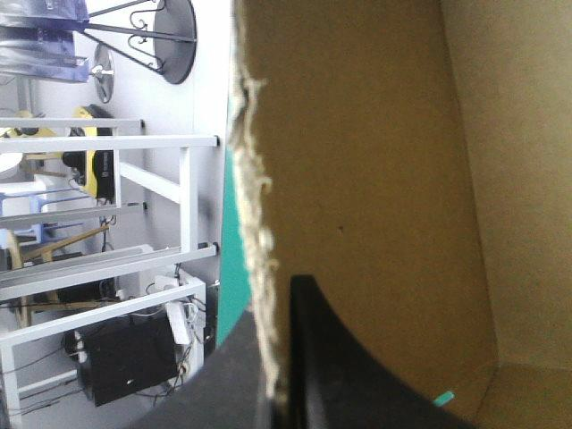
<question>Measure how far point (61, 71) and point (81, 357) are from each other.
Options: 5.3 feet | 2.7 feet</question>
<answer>5.3 feet</answer>
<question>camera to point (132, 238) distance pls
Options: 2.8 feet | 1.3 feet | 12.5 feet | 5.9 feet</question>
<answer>12.5 feet</answer>
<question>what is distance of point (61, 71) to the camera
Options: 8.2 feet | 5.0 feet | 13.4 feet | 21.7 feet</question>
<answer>8.2 feet</answer>
